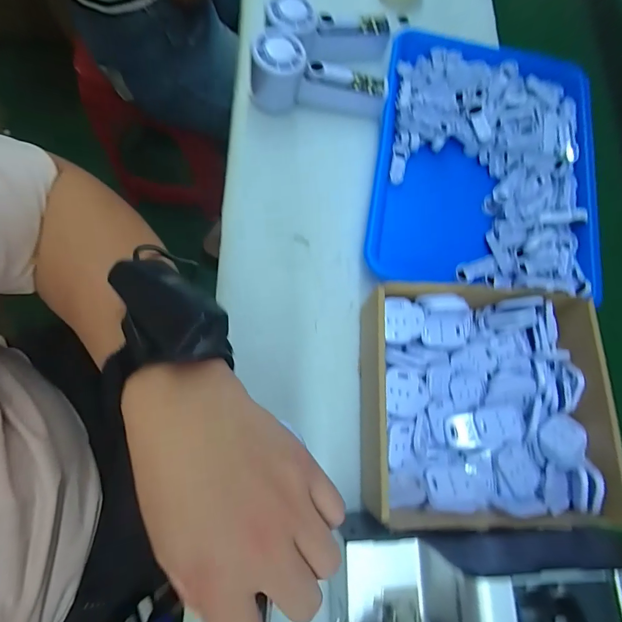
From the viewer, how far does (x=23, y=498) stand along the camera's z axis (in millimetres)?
251

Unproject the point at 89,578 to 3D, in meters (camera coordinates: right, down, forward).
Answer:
(-0.197, 0.238, 0.322)

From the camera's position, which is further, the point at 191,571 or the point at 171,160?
the point at 171,160

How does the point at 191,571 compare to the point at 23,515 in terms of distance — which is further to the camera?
the point at 23,515

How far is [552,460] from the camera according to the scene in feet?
1.008

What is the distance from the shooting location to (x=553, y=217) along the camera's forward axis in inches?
15.88

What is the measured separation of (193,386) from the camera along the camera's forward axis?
20.4 cm

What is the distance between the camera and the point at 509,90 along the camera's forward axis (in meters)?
0.441

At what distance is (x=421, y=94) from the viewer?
0.422 meters

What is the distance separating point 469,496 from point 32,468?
1.095ft

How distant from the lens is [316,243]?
1.284ft

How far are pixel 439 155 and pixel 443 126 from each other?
3.2 cm

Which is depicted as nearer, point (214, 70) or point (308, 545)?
point (308, 545)

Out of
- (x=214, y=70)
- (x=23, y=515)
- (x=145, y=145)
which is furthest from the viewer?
(x=145, y=145)

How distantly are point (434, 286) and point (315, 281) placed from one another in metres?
0.120

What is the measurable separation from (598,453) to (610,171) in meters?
1.930

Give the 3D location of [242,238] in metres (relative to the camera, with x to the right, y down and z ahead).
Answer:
(-0.073, -0.077, 0.388)

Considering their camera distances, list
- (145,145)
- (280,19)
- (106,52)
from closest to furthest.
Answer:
1. (280,19)
2. (106,52)
3. (145,145)

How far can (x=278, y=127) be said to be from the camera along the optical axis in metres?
0.423

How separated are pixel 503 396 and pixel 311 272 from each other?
8.48 inches

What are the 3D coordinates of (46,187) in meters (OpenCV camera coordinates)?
(-0.184, -0.086, 0.253)

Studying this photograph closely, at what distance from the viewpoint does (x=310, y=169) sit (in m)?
0.409

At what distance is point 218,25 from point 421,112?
1.591ft
